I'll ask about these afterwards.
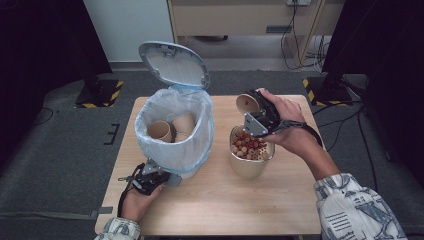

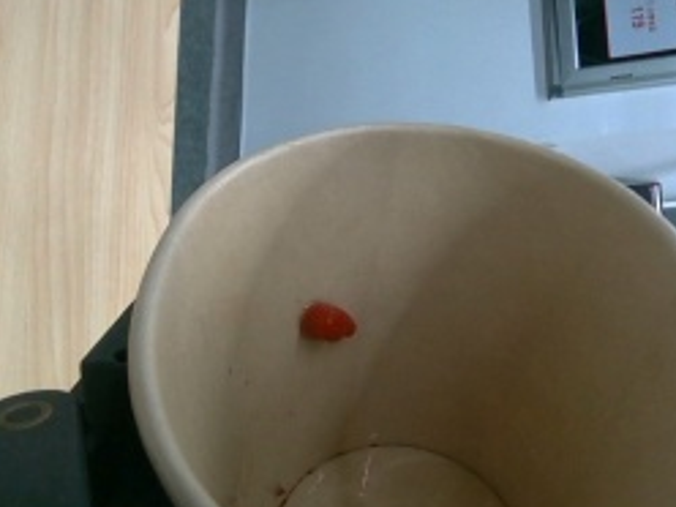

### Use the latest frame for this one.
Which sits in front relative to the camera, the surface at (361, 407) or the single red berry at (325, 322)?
single red berry at (325, 322)

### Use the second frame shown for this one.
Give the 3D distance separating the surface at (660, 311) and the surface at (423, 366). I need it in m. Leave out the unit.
0.057

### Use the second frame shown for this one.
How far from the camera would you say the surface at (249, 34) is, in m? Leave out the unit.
1.724

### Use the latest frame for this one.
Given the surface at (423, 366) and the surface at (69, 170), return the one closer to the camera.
surface at (423, 366)

